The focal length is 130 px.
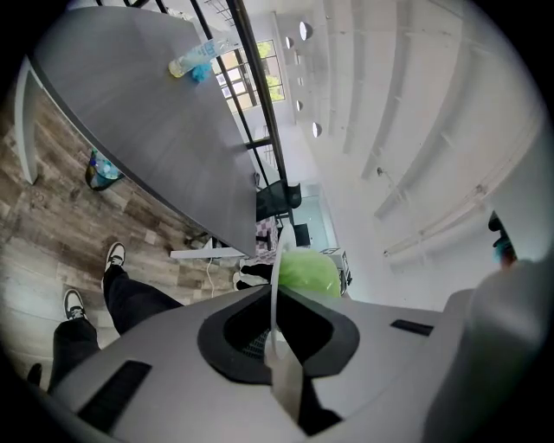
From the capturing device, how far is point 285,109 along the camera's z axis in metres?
5.356

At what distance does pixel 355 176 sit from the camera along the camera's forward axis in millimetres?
4060

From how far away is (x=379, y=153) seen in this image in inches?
108.74

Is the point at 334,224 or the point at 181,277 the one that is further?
the point at 334,224

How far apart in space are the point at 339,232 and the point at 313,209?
67.50 inches

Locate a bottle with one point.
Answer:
(195,58)

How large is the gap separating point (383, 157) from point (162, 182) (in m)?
4.221

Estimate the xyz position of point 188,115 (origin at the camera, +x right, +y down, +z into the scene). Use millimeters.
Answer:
(-290, -349, 311)

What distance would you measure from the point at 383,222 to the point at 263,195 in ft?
12.050

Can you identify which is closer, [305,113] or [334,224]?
[334,224]

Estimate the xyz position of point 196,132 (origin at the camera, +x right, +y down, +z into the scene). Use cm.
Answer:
(-27.7, -30.9, 36.5)

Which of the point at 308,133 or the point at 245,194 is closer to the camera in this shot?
the point at 245,194

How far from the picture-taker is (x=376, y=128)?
246.1cm

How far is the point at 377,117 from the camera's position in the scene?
2.241 m

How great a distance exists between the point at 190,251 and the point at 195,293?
0.528 metres

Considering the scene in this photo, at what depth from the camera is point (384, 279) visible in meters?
2.654

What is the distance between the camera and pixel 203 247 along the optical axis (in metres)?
1.293

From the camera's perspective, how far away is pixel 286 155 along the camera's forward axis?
537.7cm
